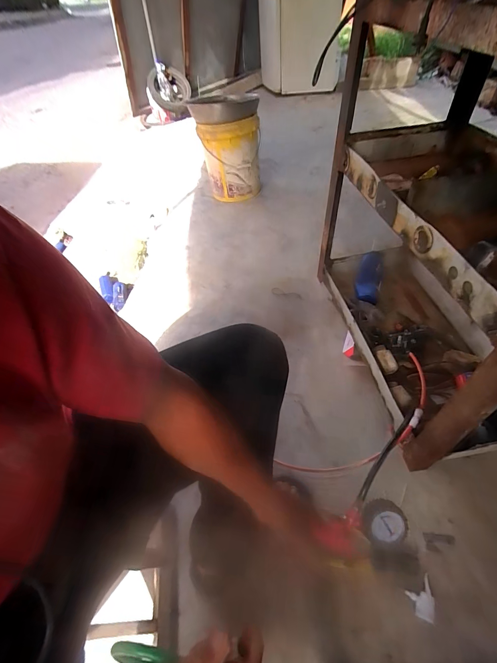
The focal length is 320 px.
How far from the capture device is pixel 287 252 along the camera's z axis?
1.424 meters

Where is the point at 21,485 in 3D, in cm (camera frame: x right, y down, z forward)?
(-18.1, 12.3, 25.4)

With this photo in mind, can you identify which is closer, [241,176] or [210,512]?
[210,512]

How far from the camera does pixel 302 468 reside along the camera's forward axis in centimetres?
72.8

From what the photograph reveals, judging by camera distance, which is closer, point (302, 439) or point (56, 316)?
point (56, 316)

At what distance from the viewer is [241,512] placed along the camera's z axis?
0.609 metres

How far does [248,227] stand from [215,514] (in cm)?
133.7

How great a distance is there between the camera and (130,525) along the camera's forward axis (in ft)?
1.476

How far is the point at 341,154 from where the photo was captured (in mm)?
777

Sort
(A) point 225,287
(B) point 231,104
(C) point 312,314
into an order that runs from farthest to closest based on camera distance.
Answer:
1. (B) point 231,104
2. (A) point 225,287
3. (C) point 312,314

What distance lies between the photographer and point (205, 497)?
620mm

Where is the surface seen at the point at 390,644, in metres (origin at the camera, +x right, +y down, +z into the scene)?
(0.247, 0.546, 0.554)

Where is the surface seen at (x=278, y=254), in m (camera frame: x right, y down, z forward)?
(0.134, -0.347, 1.433)

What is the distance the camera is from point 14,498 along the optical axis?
0.813ft

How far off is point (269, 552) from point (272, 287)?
2.961ft

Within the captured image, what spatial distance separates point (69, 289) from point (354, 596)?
71.4 centimetres

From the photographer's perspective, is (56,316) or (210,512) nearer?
(56,316)

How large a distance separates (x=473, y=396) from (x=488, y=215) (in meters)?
0.386

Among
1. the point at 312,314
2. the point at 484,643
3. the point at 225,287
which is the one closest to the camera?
the point at 484,643

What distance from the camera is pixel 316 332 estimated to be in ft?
3.433

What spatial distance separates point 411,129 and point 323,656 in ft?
3.781

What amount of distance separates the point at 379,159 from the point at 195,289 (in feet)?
2.549

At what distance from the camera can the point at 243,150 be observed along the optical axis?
63.49 inches
